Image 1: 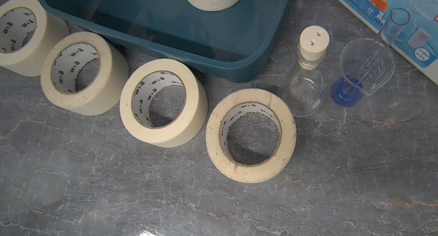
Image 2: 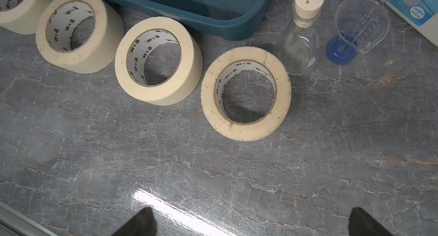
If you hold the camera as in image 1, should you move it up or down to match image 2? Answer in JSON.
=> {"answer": "down"}
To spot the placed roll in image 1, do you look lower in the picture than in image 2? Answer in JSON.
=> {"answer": "yes"}
